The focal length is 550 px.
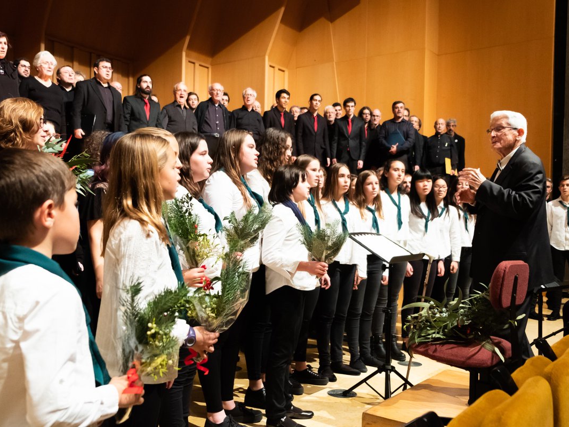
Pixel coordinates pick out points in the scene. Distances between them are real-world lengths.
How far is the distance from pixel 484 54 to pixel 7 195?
1117cm

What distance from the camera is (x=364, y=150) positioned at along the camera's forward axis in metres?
9.04

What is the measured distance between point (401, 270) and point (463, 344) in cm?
161

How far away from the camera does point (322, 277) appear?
3506mm

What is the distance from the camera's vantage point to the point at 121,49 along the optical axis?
11.0 meters

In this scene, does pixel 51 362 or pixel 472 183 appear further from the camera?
pixel 472 183

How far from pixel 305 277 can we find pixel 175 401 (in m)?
1.26

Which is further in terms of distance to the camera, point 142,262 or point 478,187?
point 478,187

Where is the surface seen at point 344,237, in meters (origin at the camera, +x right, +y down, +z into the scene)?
(0.32, 0.13, 2.94)

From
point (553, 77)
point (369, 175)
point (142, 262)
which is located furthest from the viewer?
point (553, 77)

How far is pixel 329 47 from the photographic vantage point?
1195cm

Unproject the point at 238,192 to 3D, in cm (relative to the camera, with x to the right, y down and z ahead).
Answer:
(-27, -12, 318)

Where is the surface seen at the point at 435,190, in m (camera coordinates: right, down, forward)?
(1.51, -0.23, 5.54)

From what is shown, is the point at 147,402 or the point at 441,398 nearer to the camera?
the point at 147,402

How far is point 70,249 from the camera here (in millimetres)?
1251

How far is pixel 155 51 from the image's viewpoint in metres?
11.1

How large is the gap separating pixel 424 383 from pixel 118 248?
2224 mm

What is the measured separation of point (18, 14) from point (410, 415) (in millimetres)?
9445

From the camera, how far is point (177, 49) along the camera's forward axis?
35.5 feet

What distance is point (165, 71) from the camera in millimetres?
10973

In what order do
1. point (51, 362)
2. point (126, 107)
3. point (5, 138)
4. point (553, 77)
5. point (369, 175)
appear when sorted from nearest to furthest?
point (51, 362), point (5, 138), point (369, 175), point (126, 107), point (553, 77)

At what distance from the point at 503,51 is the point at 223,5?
5.70 metres

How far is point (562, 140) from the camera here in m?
9.60
